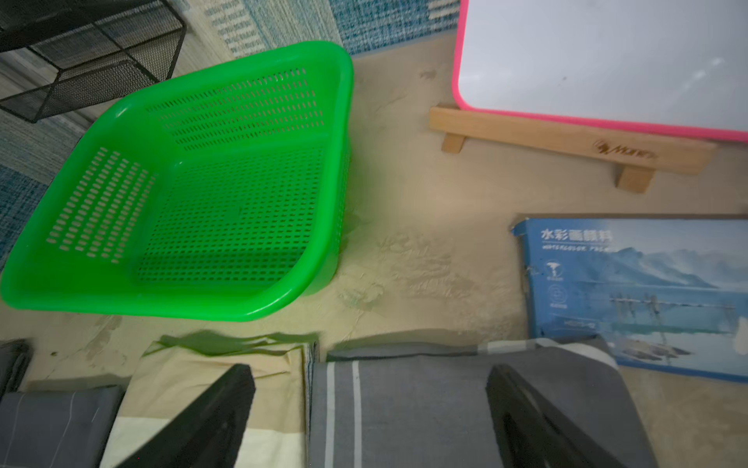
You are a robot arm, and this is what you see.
Does the green basket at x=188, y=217 lie closer than 30 inches to the tips of the claw?
Answer:
yes
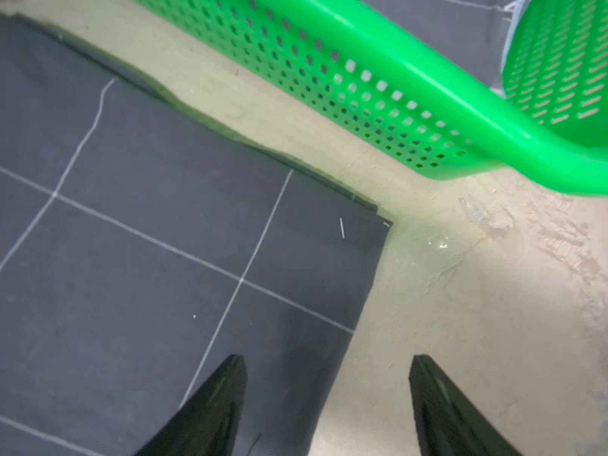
Does the basket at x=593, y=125 lie closer than 8 inches to the tips of the claw?
Answer:
yes
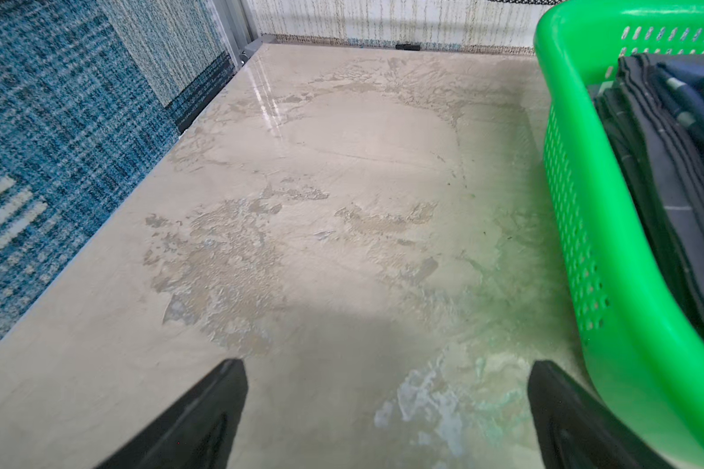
Does the green basket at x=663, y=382 lie closer than 1.3 inches to the tips of the claw?
Answer:
no
